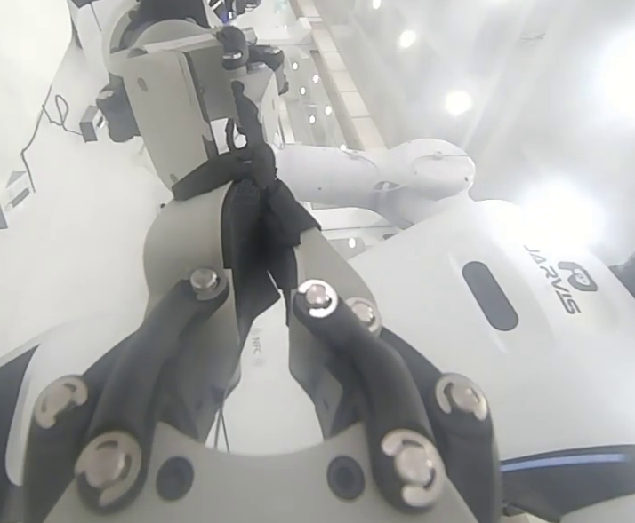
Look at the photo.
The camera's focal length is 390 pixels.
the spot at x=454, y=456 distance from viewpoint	7.5 cm
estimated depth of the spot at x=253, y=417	37.5 cm
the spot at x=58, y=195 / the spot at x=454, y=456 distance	223.2 cm
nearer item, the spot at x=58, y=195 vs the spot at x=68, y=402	the spot at x=68, y=402
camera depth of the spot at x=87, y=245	218.2 cm
